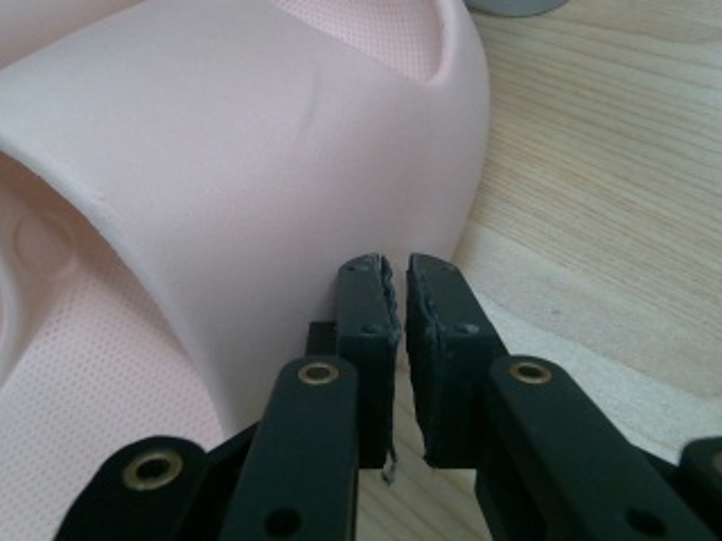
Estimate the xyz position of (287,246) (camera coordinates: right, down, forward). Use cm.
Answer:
(-1.4, -0.4, 9.1)

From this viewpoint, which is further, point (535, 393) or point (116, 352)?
point (116, 352)

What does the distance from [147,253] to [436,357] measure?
4.9 centimetres

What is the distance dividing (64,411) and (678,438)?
0.520 feet

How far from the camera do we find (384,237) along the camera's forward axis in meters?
0.107

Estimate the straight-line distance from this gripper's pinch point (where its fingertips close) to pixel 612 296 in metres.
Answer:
0.063

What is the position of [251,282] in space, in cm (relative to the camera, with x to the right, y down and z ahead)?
(-2.0, 0.2, 8.8)

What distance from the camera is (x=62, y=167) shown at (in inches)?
3.06

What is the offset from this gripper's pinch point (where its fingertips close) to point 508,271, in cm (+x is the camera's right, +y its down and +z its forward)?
(3.5, -0.8, 2.7)

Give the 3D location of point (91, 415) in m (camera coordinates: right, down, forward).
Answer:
(-0.074, 0.040, 0.133)

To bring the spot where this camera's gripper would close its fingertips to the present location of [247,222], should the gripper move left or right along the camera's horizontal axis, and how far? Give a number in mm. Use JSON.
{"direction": "left", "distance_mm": 28}

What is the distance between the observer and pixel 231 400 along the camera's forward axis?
9.2 centimetres

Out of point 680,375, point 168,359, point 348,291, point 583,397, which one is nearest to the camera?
point 583,397

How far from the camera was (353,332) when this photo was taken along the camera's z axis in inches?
3.06

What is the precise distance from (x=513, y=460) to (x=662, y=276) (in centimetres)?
9.1

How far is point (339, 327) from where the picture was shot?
79mm

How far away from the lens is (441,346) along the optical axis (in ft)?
0.249

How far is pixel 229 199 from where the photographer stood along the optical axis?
85mm

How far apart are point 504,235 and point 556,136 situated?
0.038 m

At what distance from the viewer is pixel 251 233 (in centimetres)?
8.7

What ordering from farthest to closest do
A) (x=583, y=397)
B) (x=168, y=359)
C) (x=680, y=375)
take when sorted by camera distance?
(x=168, y=359), (x=680, y=375), (x=583, y=397)

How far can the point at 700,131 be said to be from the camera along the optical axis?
14.4cm

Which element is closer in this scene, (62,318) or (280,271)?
(280,271)

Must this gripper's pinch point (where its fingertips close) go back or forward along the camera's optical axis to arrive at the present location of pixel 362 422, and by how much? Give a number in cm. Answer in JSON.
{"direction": "back", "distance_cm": 3.5}

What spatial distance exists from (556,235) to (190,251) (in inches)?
4.07

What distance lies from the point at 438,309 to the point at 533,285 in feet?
0.213
